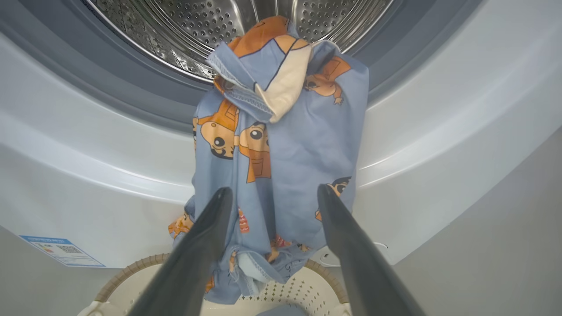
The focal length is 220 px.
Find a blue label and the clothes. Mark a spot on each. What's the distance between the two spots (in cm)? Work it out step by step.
Blue label: at (61, 250), depth ≈ 29.9 cm
Clothes: at (281, 145), depth ≈ 17.4 cm
Difference across the image ≈ 35.7 cm
Depth difference = 29.9 - 17.4 = 12.5 cm
Straight-line distance = √(difference across the image² + depth difference²) = √(35.7² + 12.5²) = 37.8 cm
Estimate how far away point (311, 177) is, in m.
0.18
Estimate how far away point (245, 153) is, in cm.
17.1
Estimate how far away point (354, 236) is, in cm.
7.1
